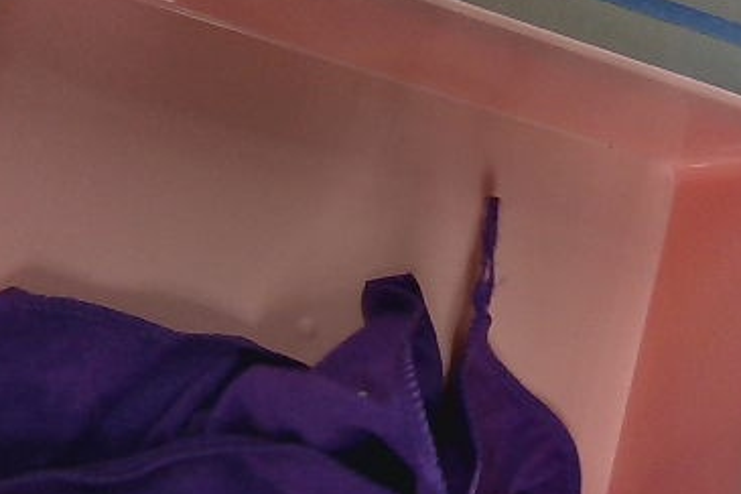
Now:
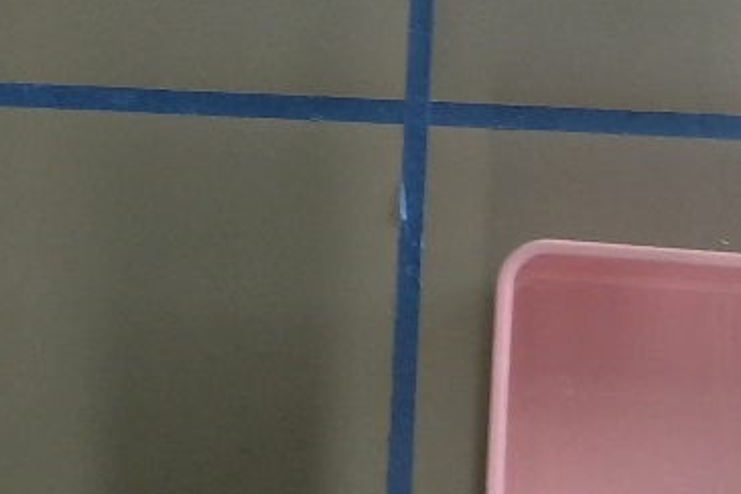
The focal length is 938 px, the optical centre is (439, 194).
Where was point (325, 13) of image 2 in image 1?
out of view
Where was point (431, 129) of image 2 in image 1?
out of view
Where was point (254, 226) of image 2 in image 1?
out of view
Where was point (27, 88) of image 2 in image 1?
out of view
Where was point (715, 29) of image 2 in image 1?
out of view
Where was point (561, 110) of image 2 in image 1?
out of view
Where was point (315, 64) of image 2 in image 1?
out of view
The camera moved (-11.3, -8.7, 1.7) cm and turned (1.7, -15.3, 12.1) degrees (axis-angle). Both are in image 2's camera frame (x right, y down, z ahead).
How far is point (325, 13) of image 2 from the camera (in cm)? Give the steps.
In image 1: out of view, so can't triangulate
Estimated depth ≈ 39.1 cm
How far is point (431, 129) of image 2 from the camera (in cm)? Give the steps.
In image 1: out of view, so can't triangulate
Estimated depth ≈ 38.7 cm
